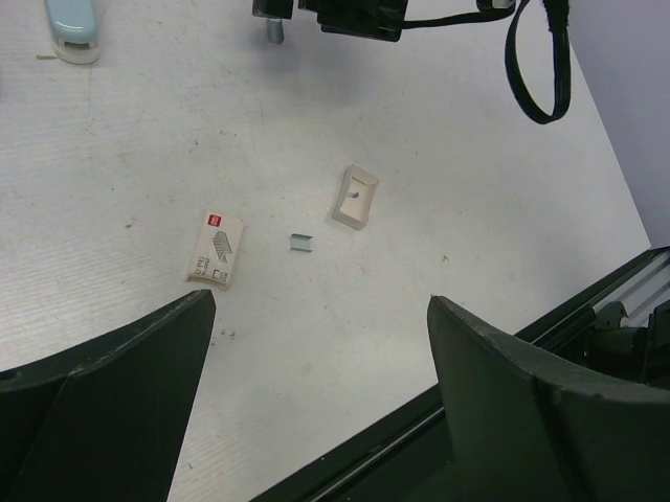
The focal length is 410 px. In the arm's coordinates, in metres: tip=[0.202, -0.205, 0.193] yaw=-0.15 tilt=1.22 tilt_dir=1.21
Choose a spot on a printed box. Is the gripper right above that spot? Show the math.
Printed box: pixel (216, 249)
Spot straight below the gripper: (210, 337)
Error right in the image ≈ -0.005 m
Error up in the image ≈ 0.061 m
Image right, in the arm's axes = (cos(yaw), sin(yaw)) = (cos(-0.15), sin(-0.15)) = (0.989, -0.149)
Image up, in the arm's axes = (-sin(yaw), cos(yaw)) = (0.149, 0.989)
Move = error right × image right + error up × image up = -0.005 × (0.989, -0.149) + 0.061 × (0.149, 0.989) = (0.004, 0.061) m
New position = tip + move = (0.202, -0.205) + (0.004, 0.061) = (0.206, -0.144) m
Distance to move = √(0.004² + 0.061²) = 0.061 m
Lined up (within 0.02 m)? 0.061 ≥ 0.02, so no
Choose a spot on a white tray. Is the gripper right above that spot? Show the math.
White tray: pixel (356, 196)
Spot straight below the gripper: (210, 337)
Error right in the image ≈ 0.120 m
Error up in the image ≈ 0.134 m
Image right, in the arm's axes = (cos(yaw), sin(yaw)) = (cos(-0.15), sin(-0.15)) = (0.989, -0.149)
Image up, in the arm's axes = (-sin(yaw), cos(yaw)) = (0.149, 0.989)
Move = error right × image right + error up × image up = 0.120 × (0.989, -0.149) + 0.134 × (0.149, 0.989) = (0.139, 0.115) m
New position = tip + move = (0.202, -0.205) + (0.139, 0.115) = (0.341, -0.090) m
Distance to move = √(0.139² + 0.115²) = 0.180 m
Lined up (within 0.02 m)? 0.180 ≥ 0.02, so no
